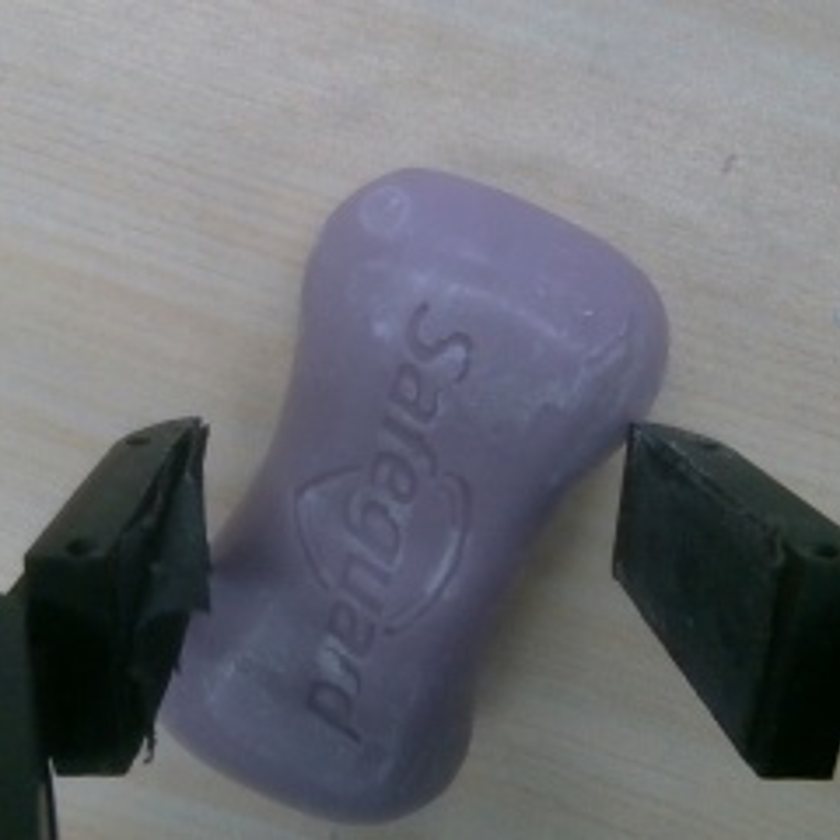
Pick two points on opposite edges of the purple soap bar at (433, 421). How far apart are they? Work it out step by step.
Real size ~ 9.6 cm
Endpoints: (252, 785), (538, 212)
Size in pixels = sqrt((538 - 252)**2 + (785 - 212)**2) = 640 px
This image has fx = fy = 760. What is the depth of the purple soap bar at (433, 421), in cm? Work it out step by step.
Depth = focal length * real size / size in pixels = 760 * 9.6 / 640 = 11.4 cm
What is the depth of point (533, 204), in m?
0.12
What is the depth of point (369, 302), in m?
0.11
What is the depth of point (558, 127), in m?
0.12
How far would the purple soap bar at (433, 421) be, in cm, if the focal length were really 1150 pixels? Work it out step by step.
Depth = focal length * real size / size in pixels = 1150 * 9.6 / 640 = 17.2 cm
